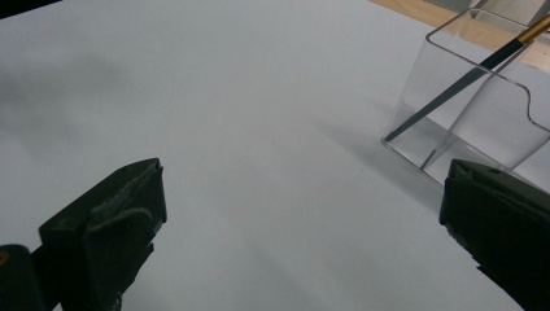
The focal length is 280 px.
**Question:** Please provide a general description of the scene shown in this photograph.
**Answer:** The photograph shows a mostly bare, pale grey surface viewed from a gripper whose two black fingers appear at the left and right edges. Near the upper right is a clear, open container holding a slender dark item with an orange-gold section. A strip of light brown, wood-like surface is visible beyond the pale area.

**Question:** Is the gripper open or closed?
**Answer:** The gripper is open.

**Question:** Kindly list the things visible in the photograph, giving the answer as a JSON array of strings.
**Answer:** ["clear container", "slender dark item with an orange-gold section", "black gripper fingers", "pale grey surface", "light brown wood-like surface"]

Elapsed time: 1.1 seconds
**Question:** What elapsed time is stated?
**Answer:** 1.1 seconds

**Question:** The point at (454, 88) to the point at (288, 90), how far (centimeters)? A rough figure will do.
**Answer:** My estimate is 16 cm.

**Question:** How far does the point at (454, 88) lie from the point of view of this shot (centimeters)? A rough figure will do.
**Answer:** 17 cm, roughly.

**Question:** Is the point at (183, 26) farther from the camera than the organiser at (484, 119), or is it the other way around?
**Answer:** The point at (183, 26), by depth.

